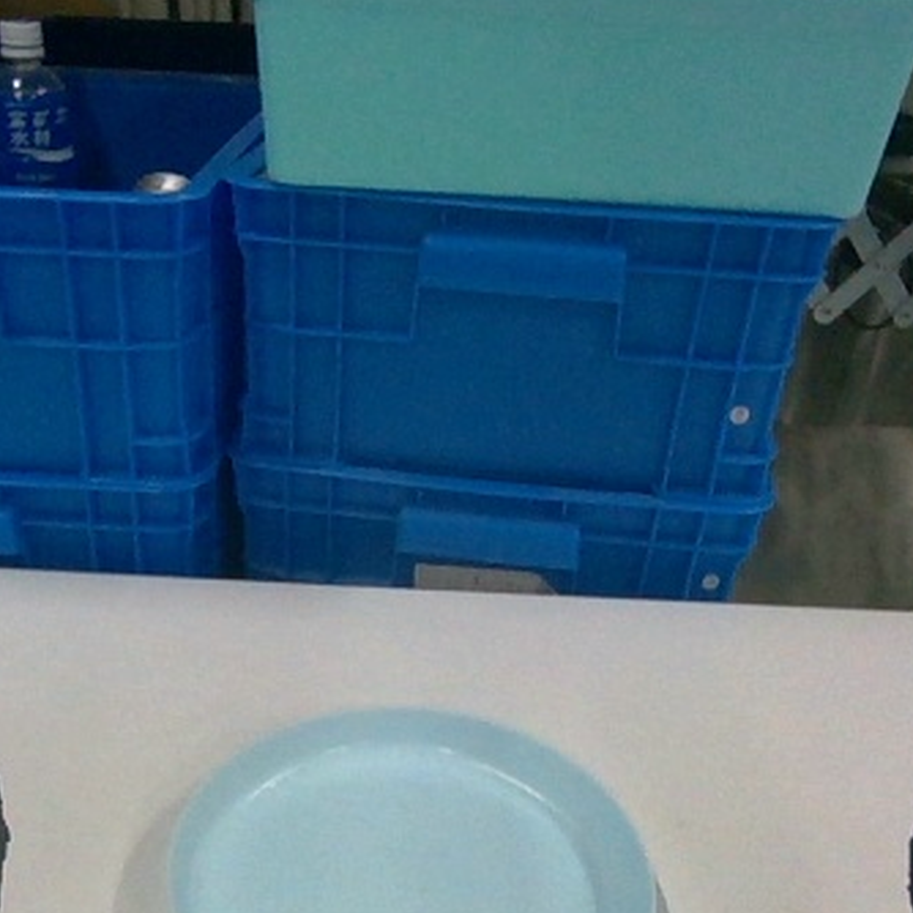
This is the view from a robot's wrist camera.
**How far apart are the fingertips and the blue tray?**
34.5 cm

